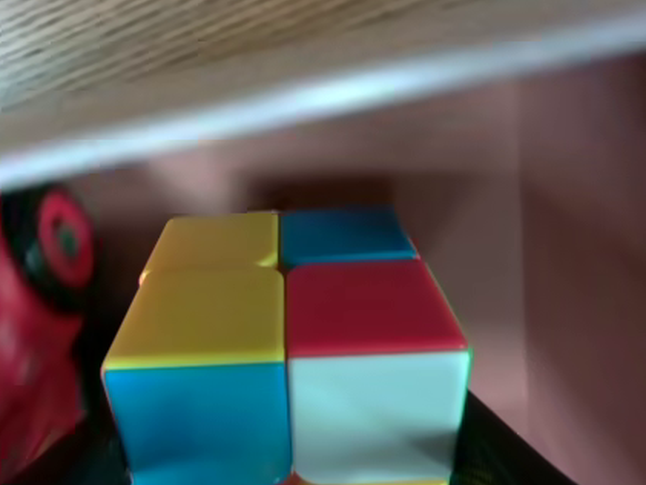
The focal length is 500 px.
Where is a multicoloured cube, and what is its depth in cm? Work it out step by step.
Location: (212, 378)
Opposite edges: (109, 352), (468, 352)
Size in the image = 468 - 109 = 359 px
Physical size ≈ 5.1 cm
Depth = focal length * physical size / size in the image = 500 * 5.1 / 359 = 7.1 cm
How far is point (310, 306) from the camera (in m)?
0.080
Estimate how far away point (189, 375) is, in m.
0.070
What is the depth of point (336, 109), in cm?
12.6
